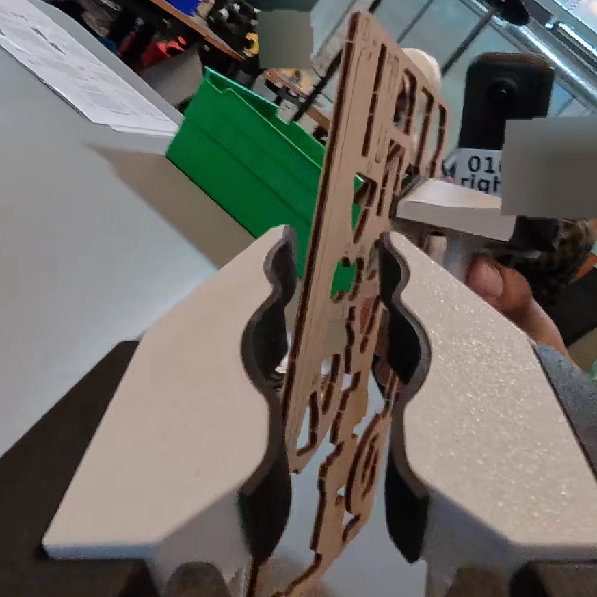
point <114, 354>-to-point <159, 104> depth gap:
67.7 centimeters
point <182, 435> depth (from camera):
7.9 centimeters
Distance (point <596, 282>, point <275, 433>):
258.3 centimeters
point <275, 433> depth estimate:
7.8 centimeters
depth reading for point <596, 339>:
378.2 centimeters
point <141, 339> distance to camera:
9.8 centimeters
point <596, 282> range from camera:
229.7 centimeters
